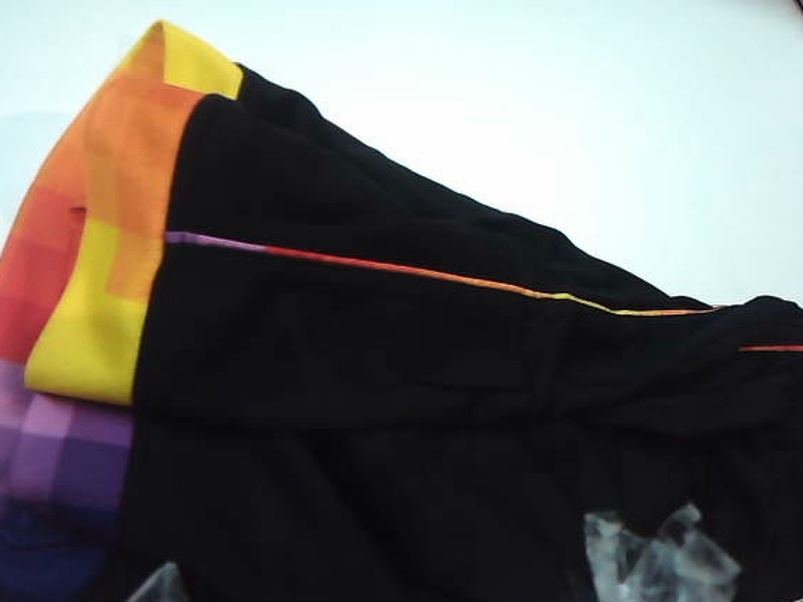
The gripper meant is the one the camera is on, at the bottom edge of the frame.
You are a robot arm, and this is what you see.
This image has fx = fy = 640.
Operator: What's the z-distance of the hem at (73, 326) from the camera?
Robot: 20.2cm
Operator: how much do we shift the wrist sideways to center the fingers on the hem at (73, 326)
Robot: left 10.4cm
